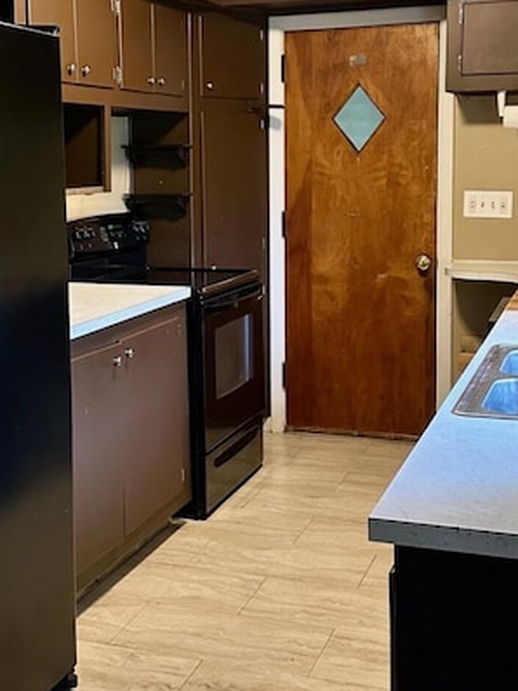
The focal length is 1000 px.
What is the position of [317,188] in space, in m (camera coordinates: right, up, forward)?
(0.30, 0.81, 5.12)

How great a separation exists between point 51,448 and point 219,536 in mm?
1394

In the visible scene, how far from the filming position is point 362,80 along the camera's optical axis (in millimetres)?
4945

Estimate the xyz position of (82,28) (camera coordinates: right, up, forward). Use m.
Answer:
(-0.64, 1.14, 3.50)

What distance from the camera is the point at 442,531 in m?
1.42

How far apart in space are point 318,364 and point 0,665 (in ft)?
10.1

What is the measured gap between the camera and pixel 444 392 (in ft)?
16.6

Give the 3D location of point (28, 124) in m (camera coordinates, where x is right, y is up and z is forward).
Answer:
(-0.56, 0.54, 2.38)

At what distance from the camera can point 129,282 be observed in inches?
161

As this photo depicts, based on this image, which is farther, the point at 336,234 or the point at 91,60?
the point at 336,234

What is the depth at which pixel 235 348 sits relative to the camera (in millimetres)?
4239

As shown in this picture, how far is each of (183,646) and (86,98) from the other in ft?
6.16

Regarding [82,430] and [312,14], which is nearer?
[82,430]

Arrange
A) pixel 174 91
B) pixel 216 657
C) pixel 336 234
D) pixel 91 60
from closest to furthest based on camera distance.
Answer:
pixel 216 657, pixel 91 60, pixel 174 91, pixel 336 234

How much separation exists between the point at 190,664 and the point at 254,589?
1.72 ft

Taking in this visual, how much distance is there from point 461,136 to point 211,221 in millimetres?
1296

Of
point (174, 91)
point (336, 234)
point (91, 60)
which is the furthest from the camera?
point (336, 234)

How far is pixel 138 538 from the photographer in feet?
11.5

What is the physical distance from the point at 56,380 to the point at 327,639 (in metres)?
1.15

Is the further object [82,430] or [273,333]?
[273,333]

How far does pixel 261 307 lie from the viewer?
4.57 meters

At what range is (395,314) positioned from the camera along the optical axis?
5.09 meters

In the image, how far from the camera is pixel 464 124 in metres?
4.81
